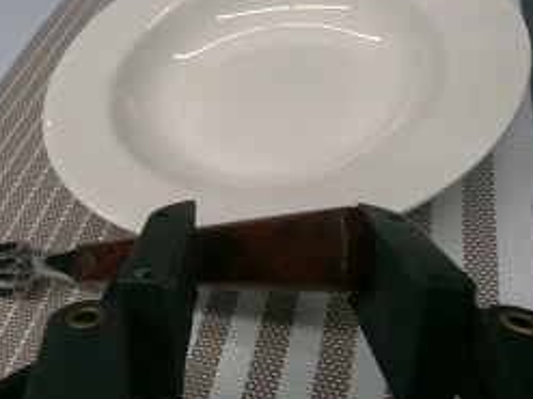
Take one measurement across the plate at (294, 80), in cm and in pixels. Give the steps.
True size ≈ 20.8 cm
Edges: (45, 98), (529, 62)
Size in the image = √((529 − 45)² + (98 − 62)²) = 485 px
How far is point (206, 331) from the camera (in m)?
0.18
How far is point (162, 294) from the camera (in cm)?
7.4
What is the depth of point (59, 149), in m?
0.20
